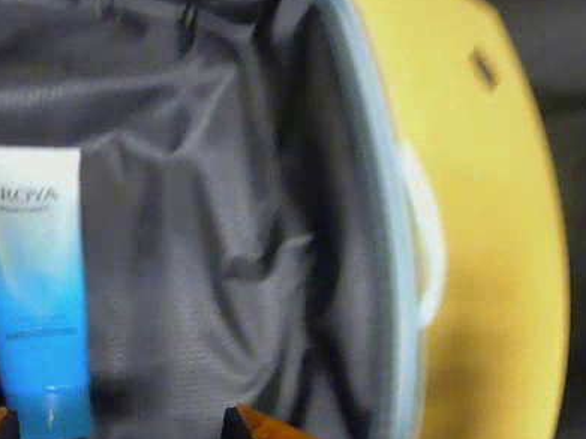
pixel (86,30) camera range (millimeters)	184
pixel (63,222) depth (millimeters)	154
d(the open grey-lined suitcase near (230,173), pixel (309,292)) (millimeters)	75
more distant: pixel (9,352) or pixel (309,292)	pixel (309,292)
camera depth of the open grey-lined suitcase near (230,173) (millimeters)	224
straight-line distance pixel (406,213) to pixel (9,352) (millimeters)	172
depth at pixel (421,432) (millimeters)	332
